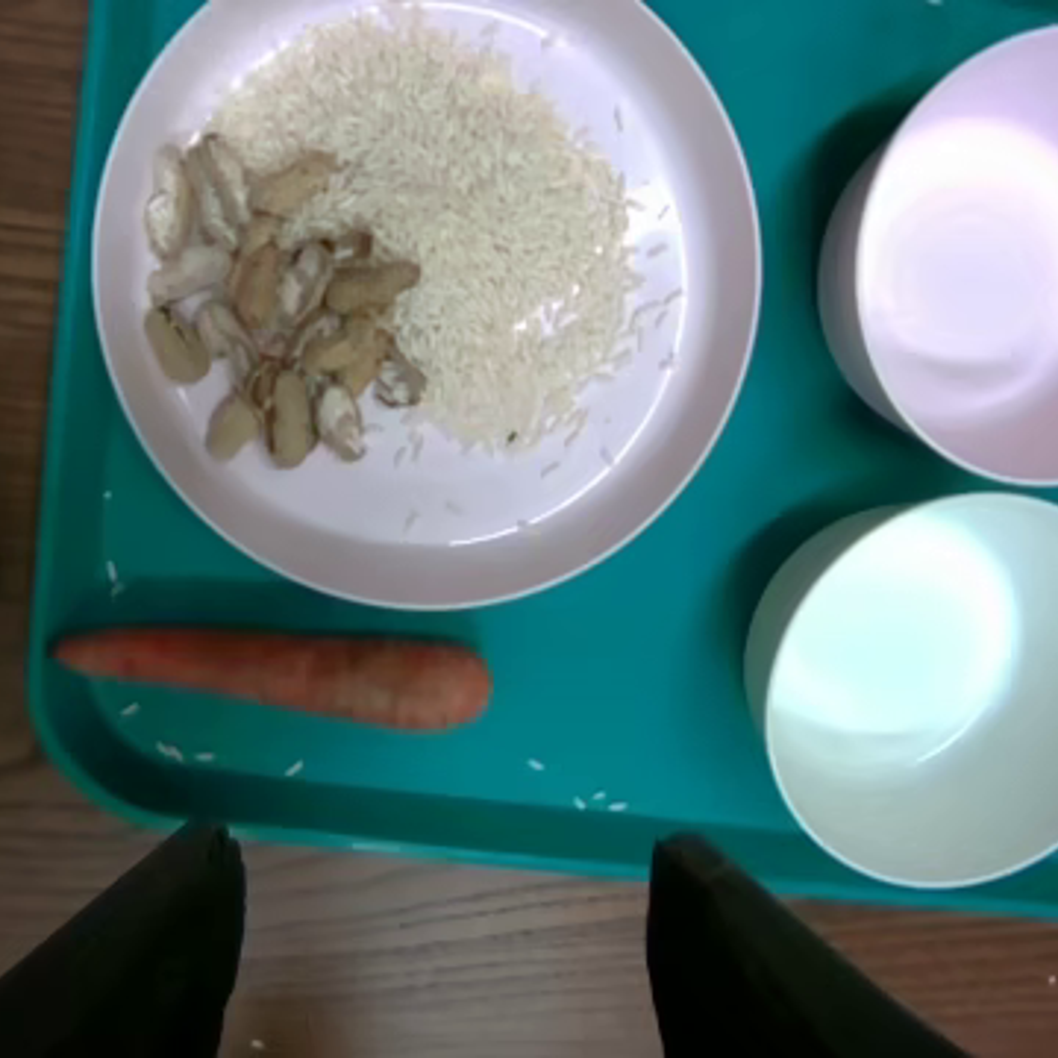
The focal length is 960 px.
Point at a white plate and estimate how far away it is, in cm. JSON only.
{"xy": [451, 530], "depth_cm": 29.5}
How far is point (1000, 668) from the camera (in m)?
0.32
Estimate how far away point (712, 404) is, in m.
0.28
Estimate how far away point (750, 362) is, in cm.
29.8
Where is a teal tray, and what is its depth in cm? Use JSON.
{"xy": [612, 650], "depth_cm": 31.0}
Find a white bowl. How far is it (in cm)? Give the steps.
Location: (953, 636)
Opposite edges: (901, 510), (1020, 866)
Span in the image = √((1020 - 901)² + (866 - 510)²) = 375 px
Physical span ≈ 11.3 cm
Distance from the camera = focal length · physical span / span in the image = 960 · 11.3 / 375 = 28.9 cm
